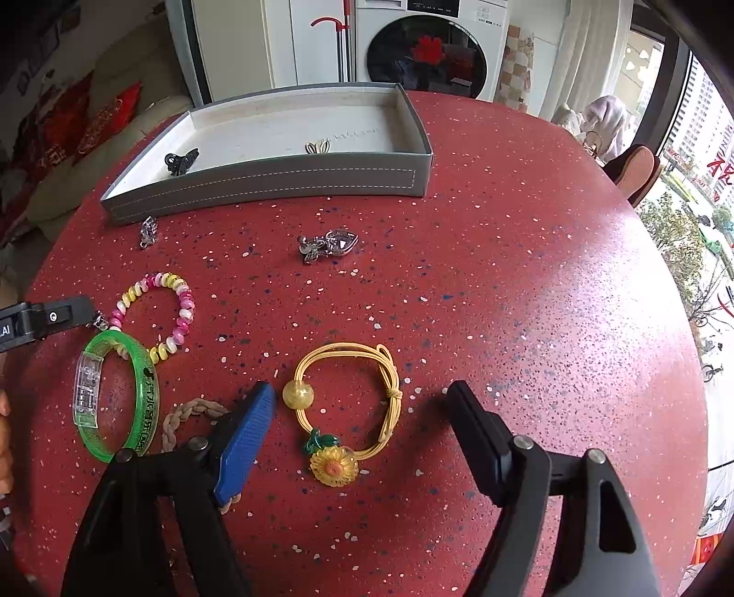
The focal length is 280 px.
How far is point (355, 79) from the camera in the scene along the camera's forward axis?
0.87 meters

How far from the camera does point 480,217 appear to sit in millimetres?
183

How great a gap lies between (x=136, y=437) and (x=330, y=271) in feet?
0.45

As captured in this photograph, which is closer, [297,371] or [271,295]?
[297,371]

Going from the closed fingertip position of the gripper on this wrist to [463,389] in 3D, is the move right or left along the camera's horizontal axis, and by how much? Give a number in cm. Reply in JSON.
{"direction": "right", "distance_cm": 3.8}

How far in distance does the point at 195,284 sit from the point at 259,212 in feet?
0.23

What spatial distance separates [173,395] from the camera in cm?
12.1

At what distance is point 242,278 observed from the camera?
15.6 centimetres

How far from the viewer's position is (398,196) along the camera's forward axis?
0.19 meters

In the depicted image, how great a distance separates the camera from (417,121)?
0.20 m

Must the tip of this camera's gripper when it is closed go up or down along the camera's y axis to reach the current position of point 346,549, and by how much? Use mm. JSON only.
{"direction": "down", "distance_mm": 63}

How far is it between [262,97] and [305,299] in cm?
31.3

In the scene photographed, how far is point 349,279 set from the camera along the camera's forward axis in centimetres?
15.5

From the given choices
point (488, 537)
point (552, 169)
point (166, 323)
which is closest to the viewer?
point (488, 537)

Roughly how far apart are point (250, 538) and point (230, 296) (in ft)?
0.42

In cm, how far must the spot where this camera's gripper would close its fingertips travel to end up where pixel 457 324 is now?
6.0

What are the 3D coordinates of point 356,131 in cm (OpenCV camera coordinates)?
(-0.3, -18.5, 24.3)

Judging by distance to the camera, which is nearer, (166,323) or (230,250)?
(166,323)

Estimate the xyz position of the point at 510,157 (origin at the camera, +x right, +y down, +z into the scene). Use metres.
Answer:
(0.161, -0.167, 0.236)

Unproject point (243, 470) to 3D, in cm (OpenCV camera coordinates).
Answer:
(-3.6, 4.9, 7.3)

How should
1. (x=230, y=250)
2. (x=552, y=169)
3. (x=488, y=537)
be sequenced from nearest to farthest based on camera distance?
(x=488, y=537)
(x=230, y=250)
(x=552, y=169)

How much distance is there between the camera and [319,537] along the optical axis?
9.1 cm

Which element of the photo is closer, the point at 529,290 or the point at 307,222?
the point at 529,290

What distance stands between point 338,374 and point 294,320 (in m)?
0.04

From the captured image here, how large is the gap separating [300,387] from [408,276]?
8.5 centimetres

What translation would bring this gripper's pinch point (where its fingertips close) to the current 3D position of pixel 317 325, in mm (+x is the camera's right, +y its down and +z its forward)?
(-22, -31, 12)

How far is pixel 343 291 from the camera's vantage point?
151 millimetres
